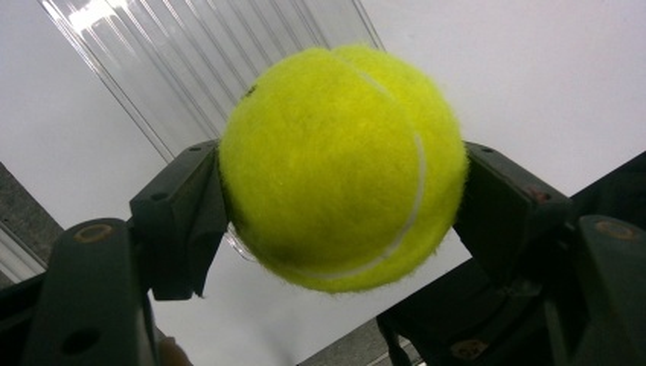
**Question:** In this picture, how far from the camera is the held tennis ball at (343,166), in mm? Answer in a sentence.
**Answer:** As far as I can tell, the held tennis ball at (343,166) is 59 mm from the camera.

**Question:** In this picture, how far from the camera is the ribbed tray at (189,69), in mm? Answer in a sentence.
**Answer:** As far as I can tell, the ribbed tray at (189,69) is 191 mm from the camera.

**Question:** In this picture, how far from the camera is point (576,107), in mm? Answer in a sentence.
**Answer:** As far as I can tell, point (576,107) is 236 mm from the camera.

